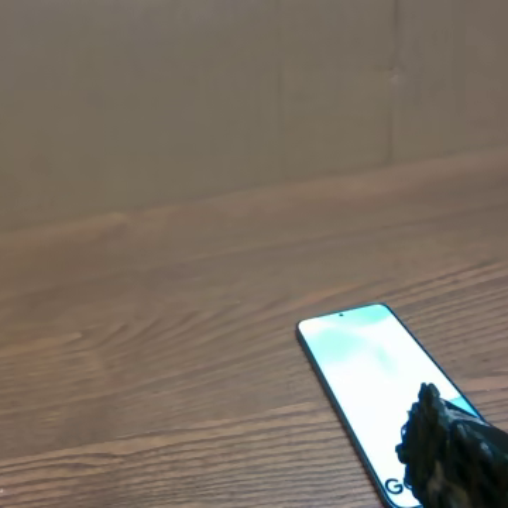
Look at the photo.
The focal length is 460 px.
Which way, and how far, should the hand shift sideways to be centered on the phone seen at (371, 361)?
Right 122 mm
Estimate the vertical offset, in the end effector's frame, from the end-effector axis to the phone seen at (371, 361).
Down 133 mm
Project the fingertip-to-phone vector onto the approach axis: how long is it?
180 mm
